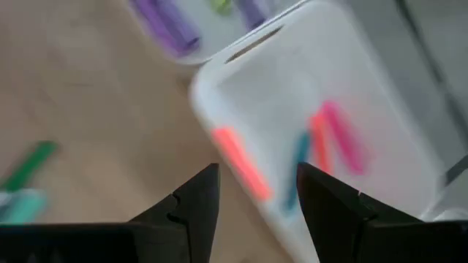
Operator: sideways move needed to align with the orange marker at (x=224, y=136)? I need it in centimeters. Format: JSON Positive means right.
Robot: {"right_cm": -2.3}
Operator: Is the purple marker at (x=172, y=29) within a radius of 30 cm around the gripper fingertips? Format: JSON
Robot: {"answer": true}
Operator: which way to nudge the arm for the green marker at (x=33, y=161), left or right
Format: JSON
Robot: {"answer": "left"}
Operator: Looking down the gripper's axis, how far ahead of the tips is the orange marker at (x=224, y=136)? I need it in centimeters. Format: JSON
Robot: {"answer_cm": 11.7}
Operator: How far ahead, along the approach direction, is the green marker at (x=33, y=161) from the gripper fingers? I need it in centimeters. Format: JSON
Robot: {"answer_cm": 7.9}
